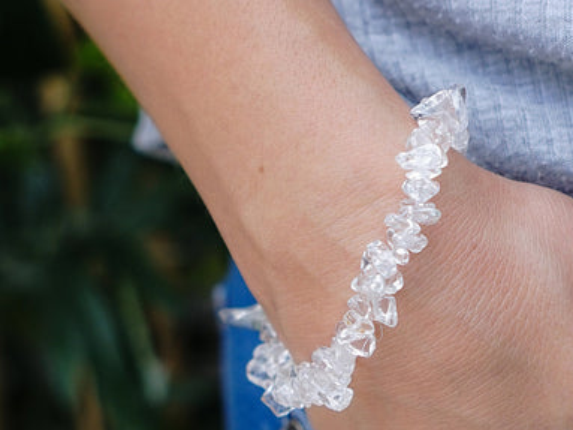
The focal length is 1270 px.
Along the camera's viewing axis, the clear quartz crystal chip bracelet seen at [370, 276] is 24.9 cm out.
